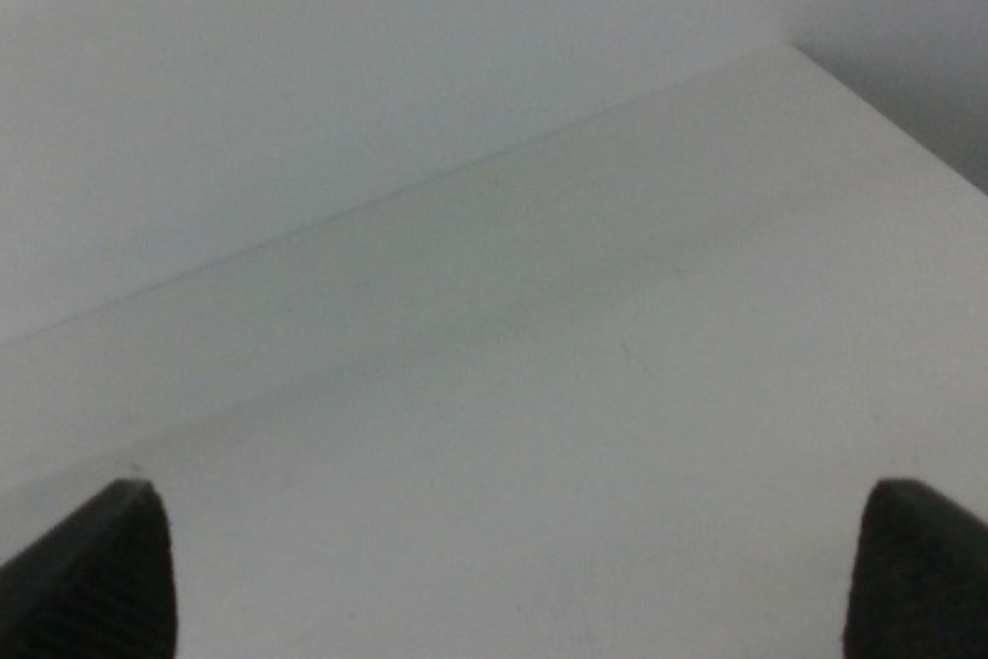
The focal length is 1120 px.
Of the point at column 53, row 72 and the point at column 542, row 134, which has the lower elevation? The point at column 542, row 134
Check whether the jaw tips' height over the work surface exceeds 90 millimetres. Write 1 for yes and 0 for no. 1
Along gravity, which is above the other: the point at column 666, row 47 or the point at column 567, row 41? The point at column 567, row 41
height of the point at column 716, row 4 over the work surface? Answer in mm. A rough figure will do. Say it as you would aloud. Thirty-six millimetres
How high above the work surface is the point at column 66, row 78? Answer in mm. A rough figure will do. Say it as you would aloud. One hundred thirty millimetres
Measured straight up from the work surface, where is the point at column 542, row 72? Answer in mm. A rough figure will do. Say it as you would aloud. Thirty-six millimetres
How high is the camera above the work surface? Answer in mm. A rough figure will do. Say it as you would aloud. Two hundred fifty-six millimetres
